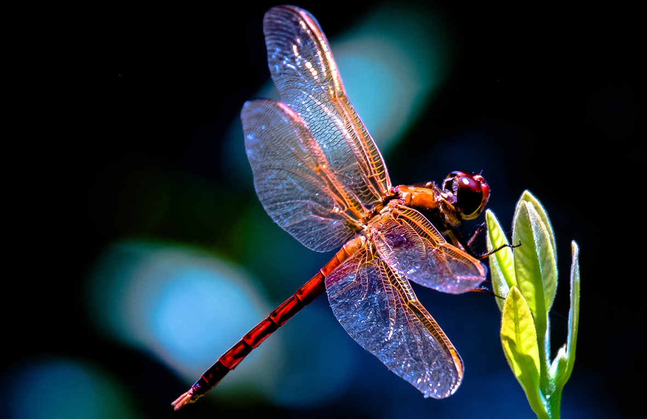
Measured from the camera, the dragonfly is 63 millimetres away.
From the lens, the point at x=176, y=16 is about 81 millimetres away.
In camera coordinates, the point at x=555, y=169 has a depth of 84 millimetres.
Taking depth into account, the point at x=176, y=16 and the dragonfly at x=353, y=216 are 51 millimetres apart.
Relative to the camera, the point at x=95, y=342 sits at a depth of 92 millimetres.
